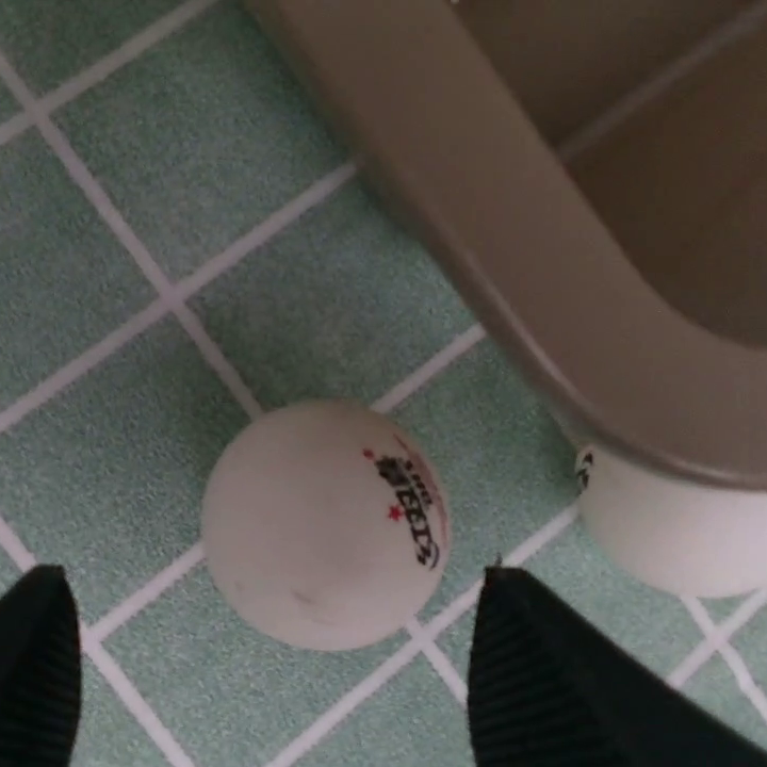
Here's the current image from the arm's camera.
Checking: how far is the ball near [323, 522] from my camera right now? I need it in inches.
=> 5.5 in.
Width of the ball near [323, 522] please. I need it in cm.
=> 3.8 cm.
